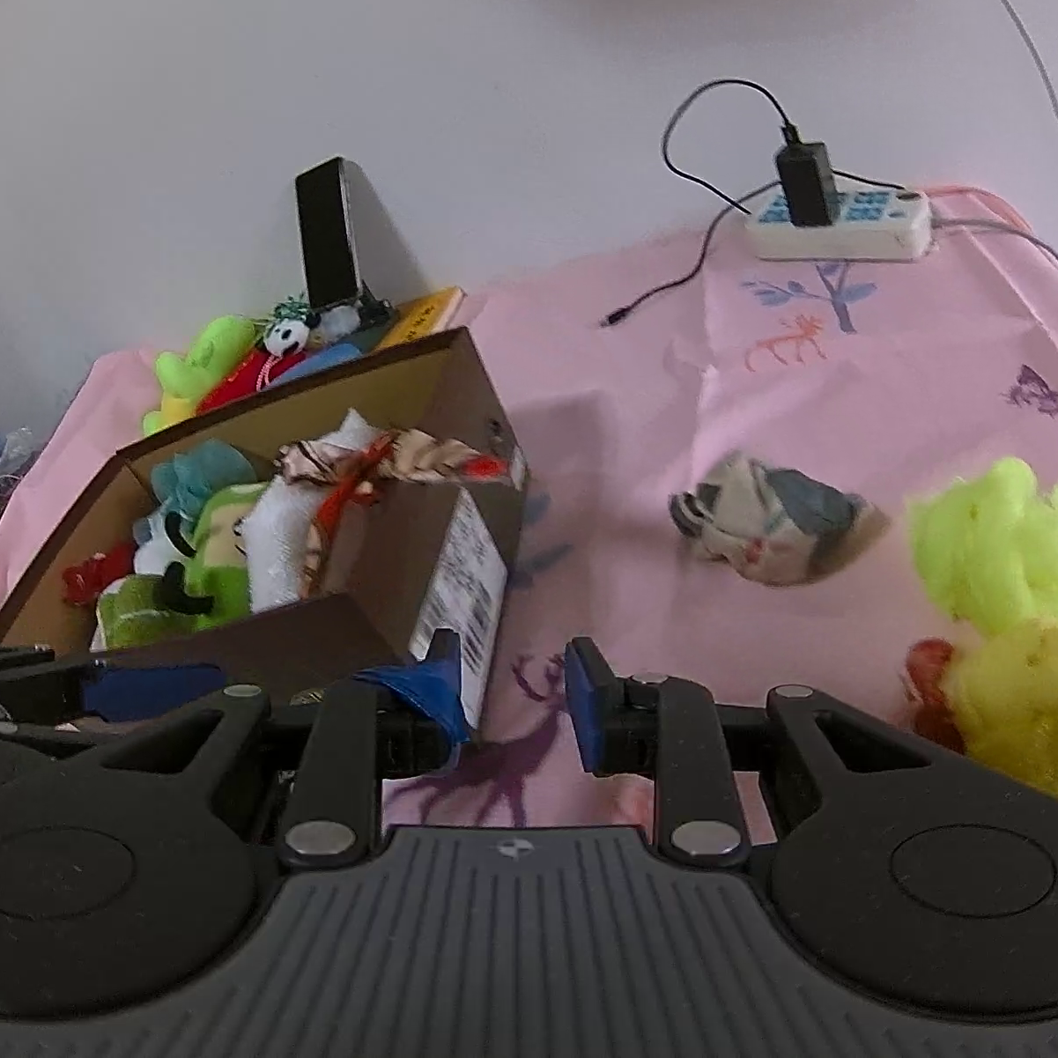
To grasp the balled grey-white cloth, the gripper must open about 0.050 metres.
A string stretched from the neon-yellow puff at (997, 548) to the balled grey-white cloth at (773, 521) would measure 0.095 metres.
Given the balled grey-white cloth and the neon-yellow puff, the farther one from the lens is the balled grey-white cloth.
